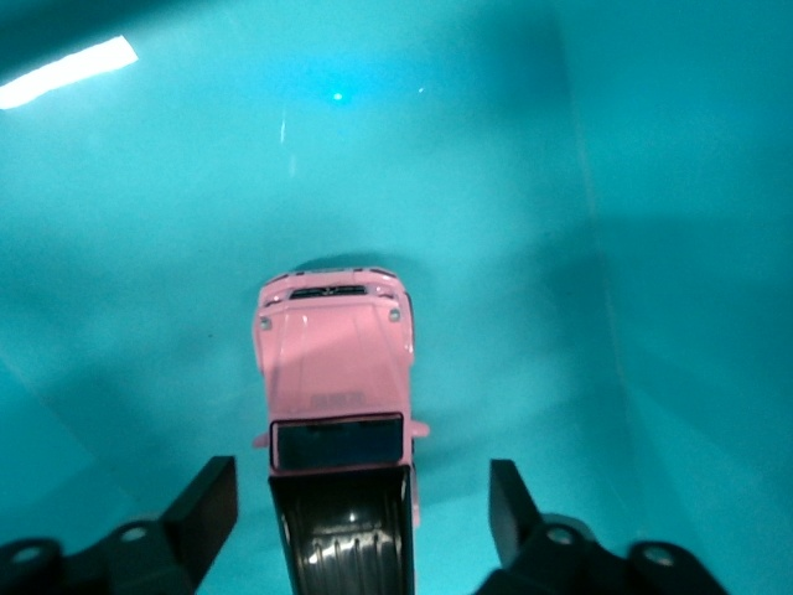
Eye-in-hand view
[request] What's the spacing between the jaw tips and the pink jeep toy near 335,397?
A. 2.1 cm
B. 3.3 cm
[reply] B
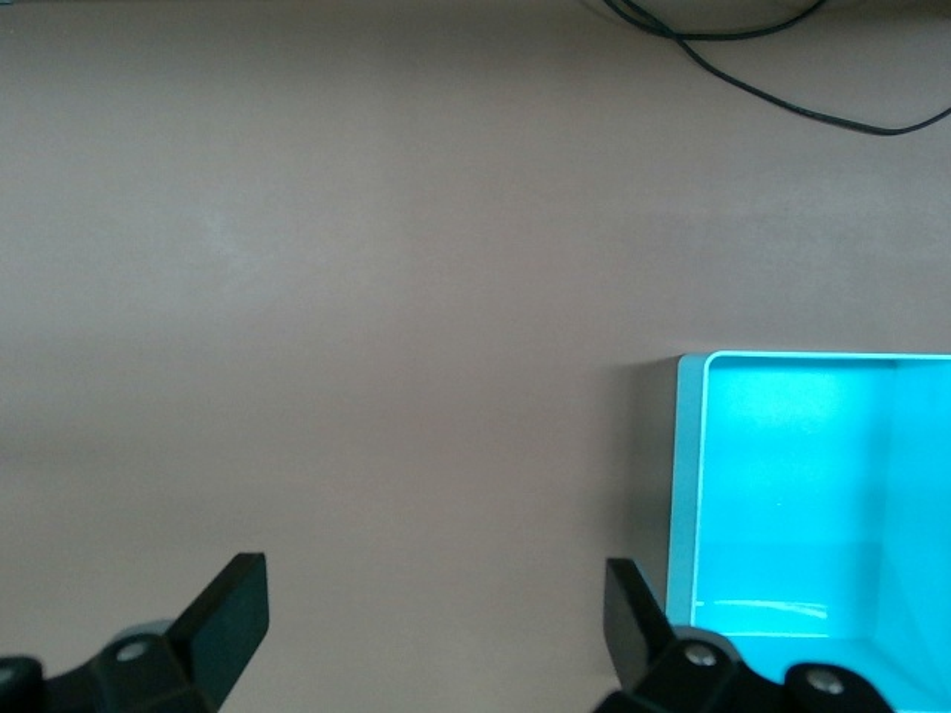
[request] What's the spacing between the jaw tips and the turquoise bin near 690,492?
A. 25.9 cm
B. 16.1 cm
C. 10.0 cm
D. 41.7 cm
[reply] D
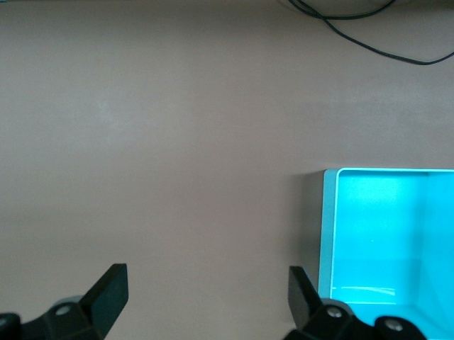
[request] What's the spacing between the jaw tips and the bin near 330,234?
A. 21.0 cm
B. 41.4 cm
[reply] B
